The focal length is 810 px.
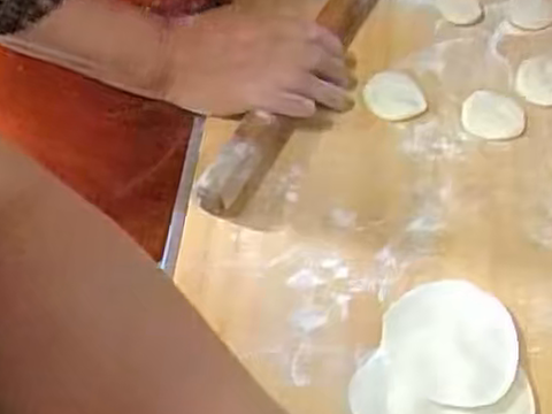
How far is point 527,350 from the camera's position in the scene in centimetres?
48.7

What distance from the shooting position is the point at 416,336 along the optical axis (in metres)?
0.482

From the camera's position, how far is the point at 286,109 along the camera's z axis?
554mm

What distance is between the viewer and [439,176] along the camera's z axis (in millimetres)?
559

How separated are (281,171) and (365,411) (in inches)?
7.26

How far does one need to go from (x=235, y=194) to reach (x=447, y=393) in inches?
7.33

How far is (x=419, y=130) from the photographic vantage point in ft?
1.913

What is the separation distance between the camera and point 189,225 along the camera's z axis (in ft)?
1.731

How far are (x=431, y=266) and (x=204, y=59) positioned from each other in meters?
0.217

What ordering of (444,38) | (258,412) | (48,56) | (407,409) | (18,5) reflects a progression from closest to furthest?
(258,412), (407,409), (18,5), (48,56), (444,38)

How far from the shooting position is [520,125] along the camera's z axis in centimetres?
58.9

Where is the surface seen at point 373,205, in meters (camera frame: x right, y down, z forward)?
(0.067, -0.001, 0.551)

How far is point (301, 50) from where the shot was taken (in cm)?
56.8

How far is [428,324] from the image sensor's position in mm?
488

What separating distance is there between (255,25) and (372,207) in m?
0.160

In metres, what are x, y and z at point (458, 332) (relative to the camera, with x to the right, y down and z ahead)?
(0.110, 0.076, 0.484)

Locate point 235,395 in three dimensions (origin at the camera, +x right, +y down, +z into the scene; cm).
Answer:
(-1.4, 6.5, 28.2)

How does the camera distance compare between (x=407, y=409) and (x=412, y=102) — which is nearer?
(x=407, y=409)

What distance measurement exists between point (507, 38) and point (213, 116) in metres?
0.250

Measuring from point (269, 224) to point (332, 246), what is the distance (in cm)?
4.4

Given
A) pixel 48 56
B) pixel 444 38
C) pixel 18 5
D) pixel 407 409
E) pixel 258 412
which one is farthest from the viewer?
pixel 444 38

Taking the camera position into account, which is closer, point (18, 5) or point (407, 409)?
point (407, 409)

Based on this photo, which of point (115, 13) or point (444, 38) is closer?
point (115, 13)
